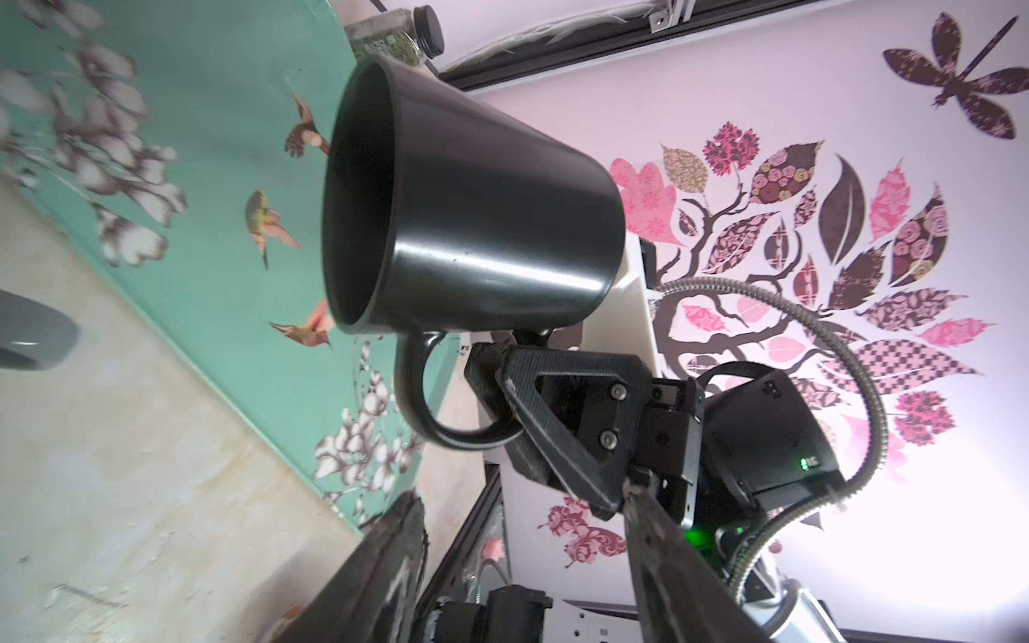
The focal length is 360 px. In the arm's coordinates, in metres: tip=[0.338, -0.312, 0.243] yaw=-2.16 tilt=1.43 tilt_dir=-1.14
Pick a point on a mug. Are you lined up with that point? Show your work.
Mug: at (473, 223)
Spot straight below the gripper: left of the image
Gap right in the image ≈ -0.034 m (as if seen from straight overhead; perspective puts the point's pixel right of the landing spot)
Gap up in the image ≈ 0.067 m
Image right, in the arm's axes = (cos(yaw), sin(yaw)) = (cos(-2.16), sin(-2.16)) = (-0.556, -0.831)
Image up, in the arm's axes = (-sin(yaw), cos(yaw)) = (0.831, -0.556)
Move = gap right * image right + gap up * image up = -0.034 * (-0.556, -0.831) + 0.067 * (0.831, -0.556) = (0.075, -0.009) m
Goal = tip + move = (0.338, -0.312) + (0.075, -0.009) = (0.413, -0.321) m
Distance to move = sqrt(0.075^2 + (-0.009)^2) = 0.076 m
Lined up (within 0.02 m)? 0.076 >= 0.02, so no
